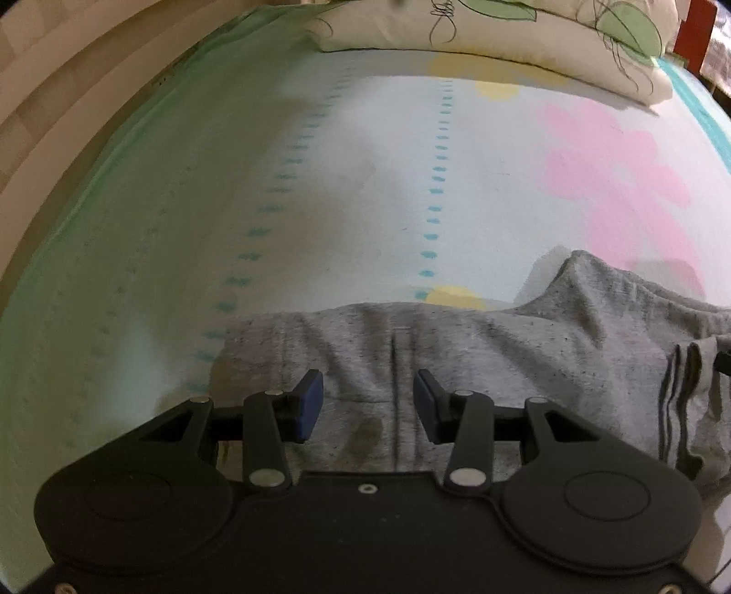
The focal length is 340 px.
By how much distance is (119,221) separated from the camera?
34.3cm

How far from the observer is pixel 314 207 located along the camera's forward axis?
12.37 inches

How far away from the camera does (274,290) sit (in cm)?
27.4

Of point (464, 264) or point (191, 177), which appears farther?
point (191, 177)

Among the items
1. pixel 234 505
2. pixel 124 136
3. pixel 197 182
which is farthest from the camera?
pixel 124 136

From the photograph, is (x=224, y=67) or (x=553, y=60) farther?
(x=224, y=67)

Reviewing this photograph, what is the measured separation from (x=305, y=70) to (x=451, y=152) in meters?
0.32

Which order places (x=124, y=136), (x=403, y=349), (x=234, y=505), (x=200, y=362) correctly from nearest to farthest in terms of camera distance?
1. (x=234, y=505)
2. (x=403, y=349)
3. (x=200, y=362)
4. (x=124, y=136)

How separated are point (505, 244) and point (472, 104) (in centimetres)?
23.1

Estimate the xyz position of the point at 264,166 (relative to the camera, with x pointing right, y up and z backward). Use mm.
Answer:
(-120, 147, -351)

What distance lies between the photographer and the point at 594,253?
268mm

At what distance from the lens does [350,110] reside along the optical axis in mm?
389

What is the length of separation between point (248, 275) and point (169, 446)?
0.773ft

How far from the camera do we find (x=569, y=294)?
22.4 cm

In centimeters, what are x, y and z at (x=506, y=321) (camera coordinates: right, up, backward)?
(8.5, -1.6, -19.9)

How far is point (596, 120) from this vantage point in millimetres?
365

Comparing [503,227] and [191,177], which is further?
[191,177]

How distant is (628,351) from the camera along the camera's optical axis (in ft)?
0.65

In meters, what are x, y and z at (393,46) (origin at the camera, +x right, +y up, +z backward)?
(0.038, 0.426, -0.462)

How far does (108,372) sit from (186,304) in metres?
0.11

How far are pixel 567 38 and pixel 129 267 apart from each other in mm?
705

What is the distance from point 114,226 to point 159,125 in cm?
23.1

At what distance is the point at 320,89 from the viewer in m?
0.42
